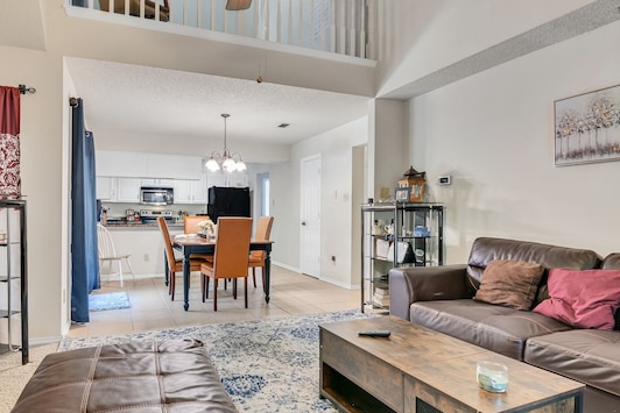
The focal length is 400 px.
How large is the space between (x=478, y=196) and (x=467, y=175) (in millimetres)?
238

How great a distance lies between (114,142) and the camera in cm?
621

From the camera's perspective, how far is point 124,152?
22.4 ft

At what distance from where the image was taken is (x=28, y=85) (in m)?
3.13

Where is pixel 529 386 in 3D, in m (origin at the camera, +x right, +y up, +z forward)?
(0.82, -0.68, 1.51)

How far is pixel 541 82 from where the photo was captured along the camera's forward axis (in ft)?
10.7

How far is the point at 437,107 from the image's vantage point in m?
4.26

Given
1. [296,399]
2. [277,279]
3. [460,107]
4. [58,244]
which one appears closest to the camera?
[296,399]

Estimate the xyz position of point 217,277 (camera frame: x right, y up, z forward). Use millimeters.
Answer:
(-1011, -775, 4305)

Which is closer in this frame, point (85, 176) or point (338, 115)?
point (85, 176)

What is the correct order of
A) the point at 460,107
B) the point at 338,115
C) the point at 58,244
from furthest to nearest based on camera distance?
the point at 338,115 → the point at 460,107 → the point at 58,244

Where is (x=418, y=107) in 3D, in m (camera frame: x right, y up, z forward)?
(1.21, 1.11, 4.52)

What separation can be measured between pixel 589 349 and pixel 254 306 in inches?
127

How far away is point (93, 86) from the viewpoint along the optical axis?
13.2ft

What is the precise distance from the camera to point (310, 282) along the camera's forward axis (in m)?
6.17

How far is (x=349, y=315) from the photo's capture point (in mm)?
4087

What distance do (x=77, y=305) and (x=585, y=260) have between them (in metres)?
4.20

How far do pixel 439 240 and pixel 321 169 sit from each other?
8.88 feet

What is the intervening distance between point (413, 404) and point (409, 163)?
3377 mm

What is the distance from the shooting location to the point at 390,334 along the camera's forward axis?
2161 millimetres

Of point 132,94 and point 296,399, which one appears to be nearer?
point 296,399

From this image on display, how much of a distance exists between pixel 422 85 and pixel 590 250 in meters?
2.18
